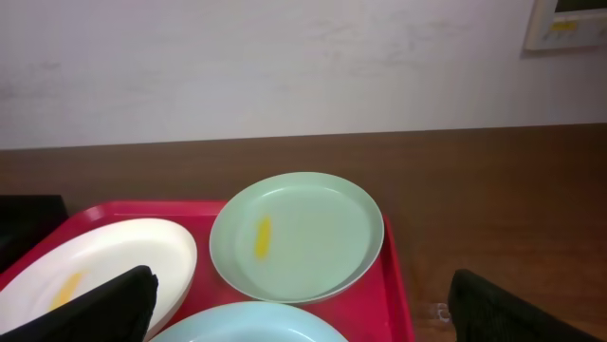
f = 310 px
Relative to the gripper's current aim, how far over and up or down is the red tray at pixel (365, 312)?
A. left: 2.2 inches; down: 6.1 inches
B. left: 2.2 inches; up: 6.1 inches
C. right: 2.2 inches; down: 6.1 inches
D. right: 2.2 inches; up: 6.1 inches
C
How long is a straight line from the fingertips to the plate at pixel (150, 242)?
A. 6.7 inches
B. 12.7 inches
B
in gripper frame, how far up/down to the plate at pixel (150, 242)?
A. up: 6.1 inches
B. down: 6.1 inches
B
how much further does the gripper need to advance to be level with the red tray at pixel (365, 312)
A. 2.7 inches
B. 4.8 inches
B
